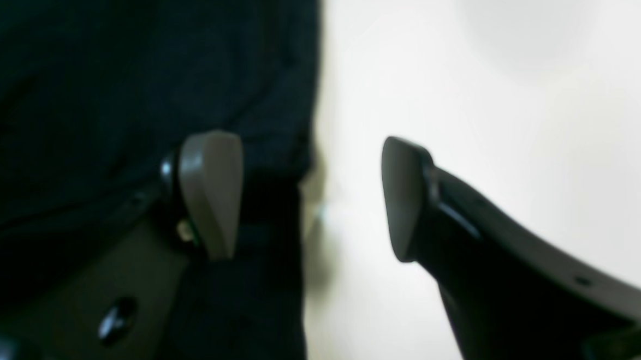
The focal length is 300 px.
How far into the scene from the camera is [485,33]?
169mm

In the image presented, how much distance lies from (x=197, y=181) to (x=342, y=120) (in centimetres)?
10.6

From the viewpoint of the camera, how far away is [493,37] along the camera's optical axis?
169 mm

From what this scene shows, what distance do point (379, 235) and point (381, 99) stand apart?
0.078 meters

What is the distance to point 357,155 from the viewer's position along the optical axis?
0.555 ft

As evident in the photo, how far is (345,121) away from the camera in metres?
0.168

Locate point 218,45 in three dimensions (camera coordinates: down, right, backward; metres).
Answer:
(-0.078, -0.060, -0.172)

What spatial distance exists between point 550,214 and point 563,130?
4.9cm

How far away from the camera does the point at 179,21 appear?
171 mm

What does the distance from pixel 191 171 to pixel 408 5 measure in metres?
0.154

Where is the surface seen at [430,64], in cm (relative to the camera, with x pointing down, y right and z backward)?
(-6.4, 6.1, -16.7)

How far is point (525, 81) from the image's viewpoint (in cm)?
17.1

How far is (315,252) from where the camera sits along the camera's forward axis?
6.84 inches

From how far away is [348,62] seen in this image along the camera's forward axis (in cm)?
16.6

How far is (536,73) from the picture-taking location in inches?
6.75

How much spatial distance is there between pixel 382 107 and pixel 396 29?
0.043 m

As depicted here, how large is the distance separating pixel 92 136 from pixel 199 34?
8.1cm

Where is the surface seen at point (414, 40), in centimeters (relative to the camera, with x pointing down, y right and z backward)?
(-7.7, 5.2, -16.7)
